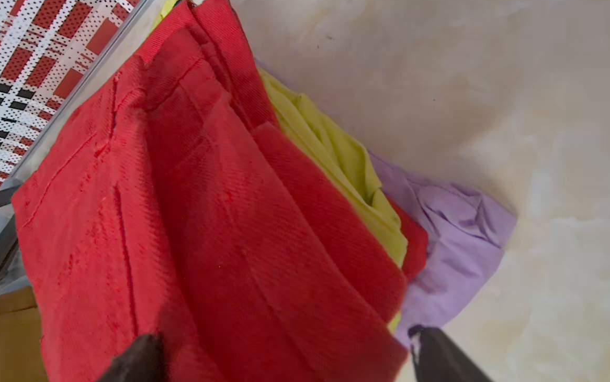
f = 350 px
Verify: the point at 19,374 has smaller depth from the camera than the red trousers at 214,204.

no

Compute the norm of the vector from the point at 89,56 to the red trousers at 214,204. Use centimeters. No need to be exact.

58

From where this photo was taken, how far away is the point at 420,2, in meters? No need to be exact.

0.24

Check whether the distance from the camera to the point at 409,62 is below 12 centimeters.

no

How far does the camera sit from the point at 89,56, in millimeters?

548

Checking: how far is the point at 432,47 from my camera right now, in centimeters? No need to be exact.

24

